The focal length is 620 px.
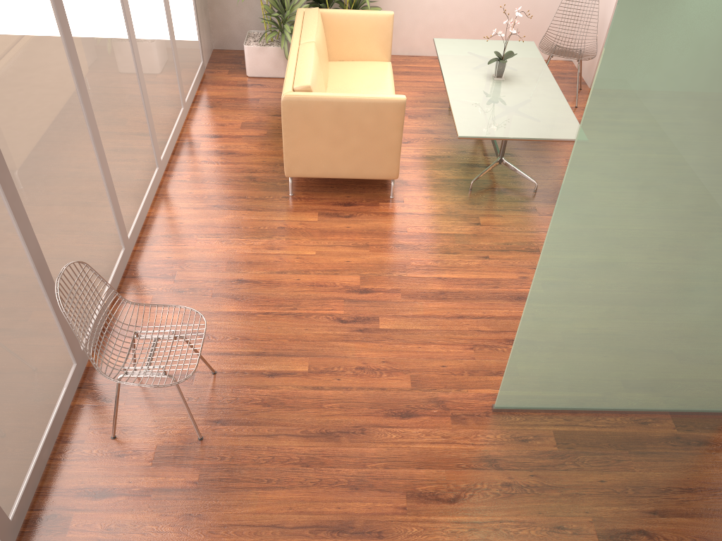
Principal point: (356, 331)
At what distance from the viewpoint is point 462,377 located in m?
3.55

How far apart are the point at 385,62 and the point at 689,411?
3.99m

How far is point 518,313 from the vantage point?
3.95 meters

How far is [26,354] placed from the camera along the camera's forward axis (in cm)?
284

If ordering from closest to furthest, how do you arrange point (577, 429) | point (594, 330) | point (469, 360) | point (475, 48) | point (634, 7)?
1. point (634, 7)
2. point (594, 330)
3. point (577, 429)
4. point (469, 360)
5. point (475, 48)

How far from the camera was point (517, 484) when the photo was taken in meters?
3.07

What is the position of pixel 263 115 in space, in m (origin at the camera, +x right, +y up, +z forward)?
(-0.86, 1.99, 5.74)

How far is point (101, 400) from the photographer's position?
3352 millimetres

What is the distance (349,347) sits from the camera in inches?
145

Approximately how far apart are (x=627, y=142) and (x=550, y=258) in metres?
0.56

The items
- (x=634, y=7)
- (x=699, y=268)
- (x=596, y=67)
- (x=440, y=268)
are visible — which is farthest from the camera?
(x=596, y=67)

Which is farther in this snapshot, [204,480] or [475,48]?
[475,48]

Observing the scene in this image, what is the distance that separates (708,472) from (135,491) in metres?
2.85

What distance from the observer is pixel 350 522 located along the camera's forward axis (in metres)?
2.90

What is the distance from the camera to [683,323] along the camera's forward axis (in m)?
2.93

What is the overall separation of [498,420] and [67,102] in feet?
9.20

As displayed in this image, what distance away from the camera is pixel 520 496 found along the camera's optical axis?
3.02m

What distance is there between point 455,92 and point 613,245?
279cm

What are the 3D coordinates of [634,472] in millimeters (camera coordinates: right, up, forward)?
(1406, -715, 3144)

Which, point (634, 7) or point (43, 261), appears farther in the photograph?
point (43, 261)

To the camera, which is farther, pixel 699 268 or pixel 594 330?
pixel 594 330

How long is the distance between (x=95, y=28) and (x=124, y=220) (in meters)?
1.14

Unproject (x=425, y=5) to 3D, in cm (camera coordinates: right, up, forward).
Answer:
(72, 340, 650)
